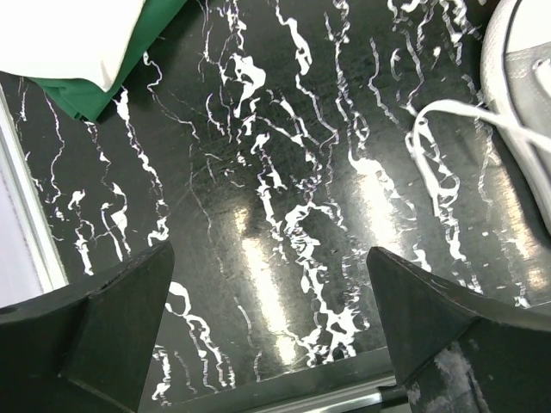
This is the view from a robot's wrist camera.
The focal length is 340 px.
The surface at (280, 223) is how far from the camera, in centimeters? Answer in JSON.
Answer: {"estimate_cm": 32}
Is the surface at (357, 311) more distant from the camera than 64 cm? Answer in JSON.
Answer: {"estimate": false}
Out of the surface at (453, 358) and the surface at (30, 170), which one is the farther away? Answer in JSON.
Answer: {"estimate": "surface at (30, 170)"}
What's the range from the camera to the surface at (373, 129), in centimeters? Answer in JSON.
Answer: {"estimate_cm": 31}
At what distance from the camera does the surface at (432, 117) appear, in centimeters? Answer in JSON.
Answer: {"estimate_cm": 31}
Measure the straight-line distance from the surface at (432, 117) to the surface at (453, 358). [centimeters] Answer in JSON.
Answer: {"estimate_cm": 28}
